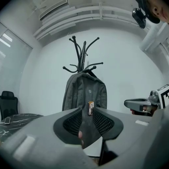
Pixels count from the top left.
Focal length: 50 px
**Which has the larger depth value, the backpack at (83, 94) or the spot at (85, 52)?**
Probably the spot at (85, 52).

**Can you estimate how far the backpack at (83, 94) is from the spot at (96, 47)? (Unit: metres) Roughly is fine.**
Roughly 0.84 m in a straight line.

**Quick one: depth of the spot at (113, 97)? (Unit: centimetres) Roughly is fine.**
It's roughly 51 cm from the lens.

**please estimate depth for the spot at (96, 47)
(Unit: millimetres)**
It's about 709 mm away.

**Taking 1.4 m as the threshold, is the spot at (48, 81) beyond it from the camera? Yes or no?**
No.

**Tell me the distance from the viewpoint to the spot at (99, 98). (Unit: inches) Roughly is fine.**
Close to 13 in.

